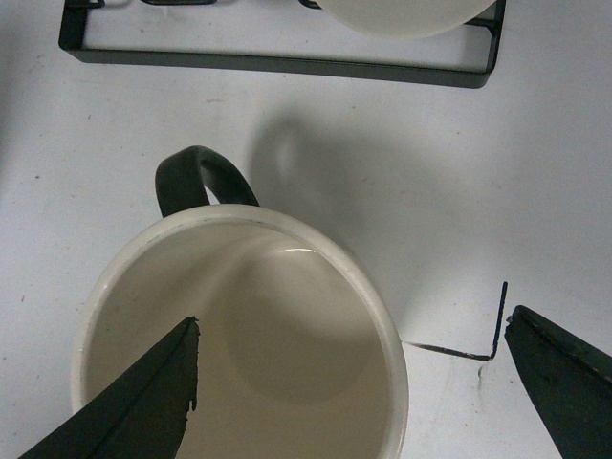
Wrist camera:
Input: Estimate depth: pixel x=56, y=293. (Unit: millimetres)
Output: 215
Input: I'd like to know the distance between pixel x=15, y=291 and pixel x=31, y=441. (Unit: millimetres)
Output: 85
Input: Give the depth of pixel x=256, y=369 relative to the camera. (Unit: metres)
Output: 0.181
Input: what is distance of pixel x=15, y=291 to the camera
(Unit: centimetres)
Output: 22.2
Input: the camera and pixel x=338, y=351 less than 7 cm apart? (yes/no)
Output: No.
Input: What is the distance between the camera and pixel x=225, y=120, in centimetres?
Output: 20.1
